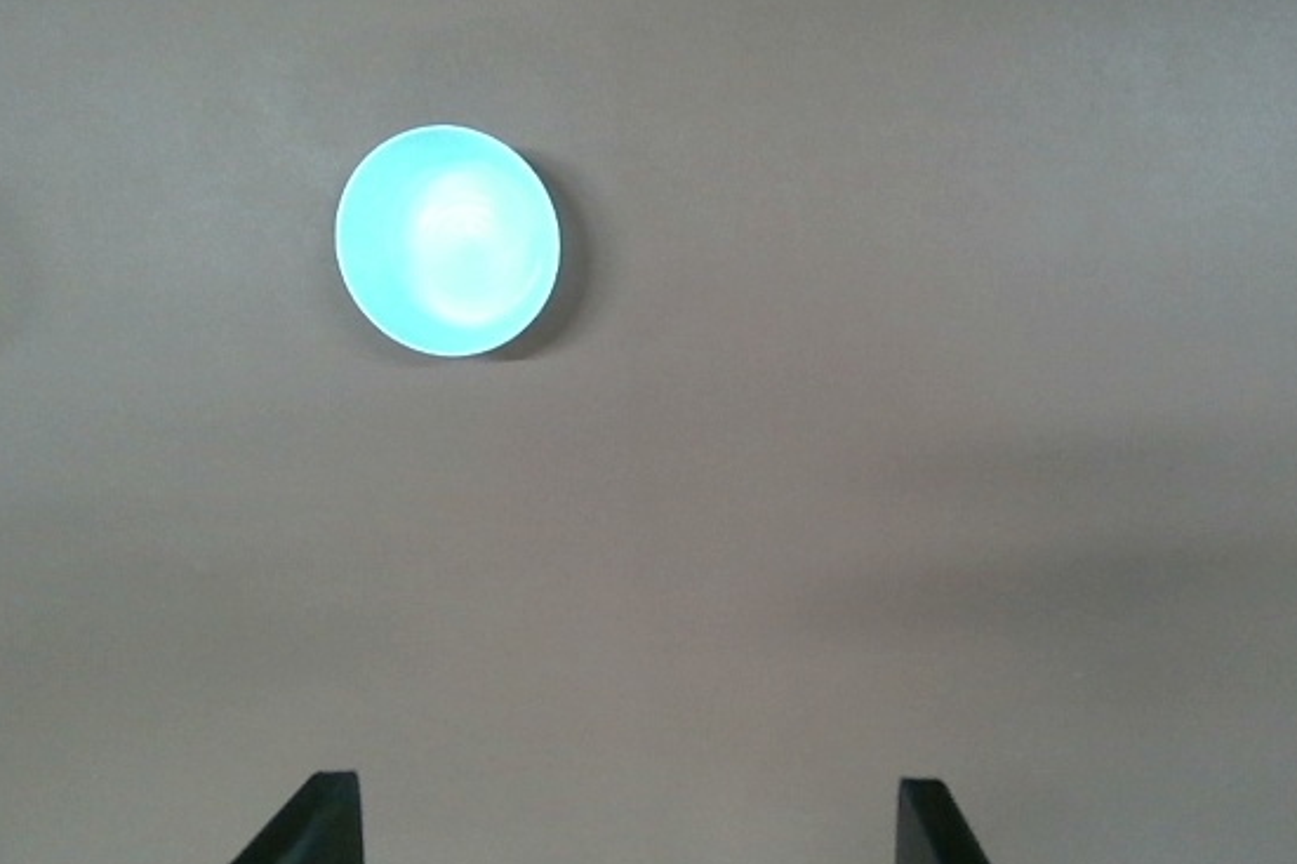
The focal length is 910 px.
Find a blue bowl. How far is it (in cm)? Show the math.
Pixel: (448, 241)
Edge pixels: (448, 125), (448, 356)
Size in pixels = 356 - 125 = 231 px
Physical size ≈ 12.5 cm
Distance = focal length * physical size / size in pixels = 910 * 12.5 / 231 = 49.2 cm
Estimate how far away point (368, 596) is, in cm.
56.9
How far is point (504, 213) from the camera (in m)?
0.519
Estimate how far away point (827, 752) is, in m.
0.586
